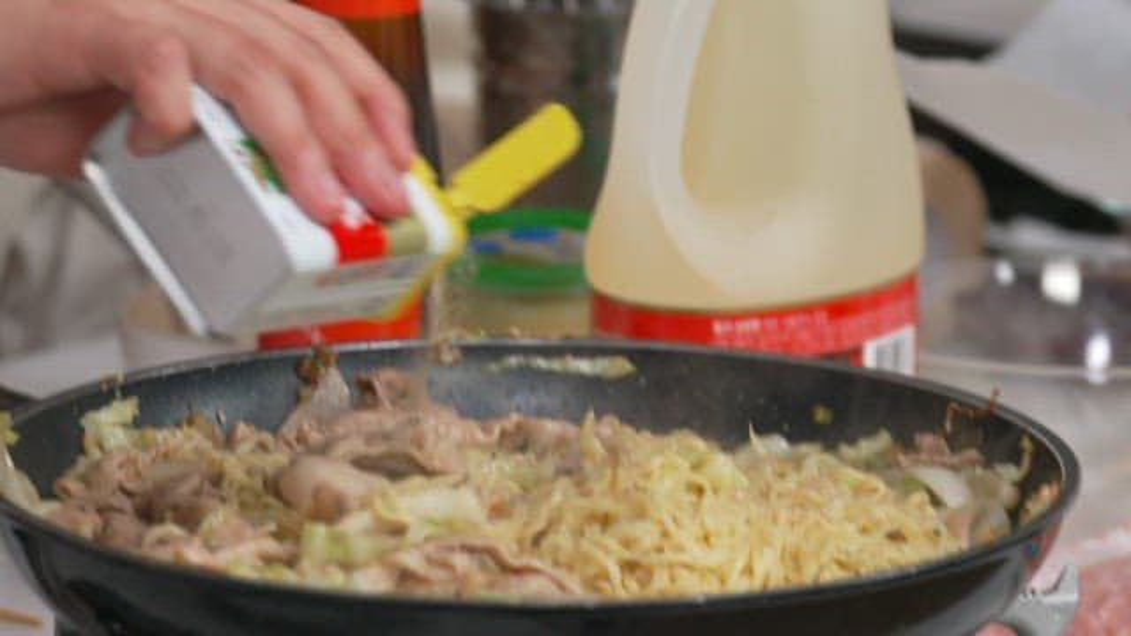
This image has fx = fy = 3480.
(1) Find the true width of the yellow cap at pixel [515, 161].
1) 30mm
2) 18mm
Solution: 2
(2) Estimate the camera's range to the yellow cap at pixel [515, 161].
1) 586mm
2) 328mm
3) 1047mm
Solution: 3
(3) Sanity check: how long is the red label on jug at pixel [787, 329] really?
1) 259mm
2) 166mm
3) 69mm
4) 107mm
Solution: 4
(4) Who is nearer to the camera, the red label on jug at pixel [787, 329] or the sliced meat at pixel [476, 571]?
1) the red label on jug
2) the sliced meat
Solution: 2
(5) What is the maximum extent of the yellow cap at pixel [515, 161]?
1) 25mm
2) 7mm
3) 13mm
4) 45mm
Solution: 4
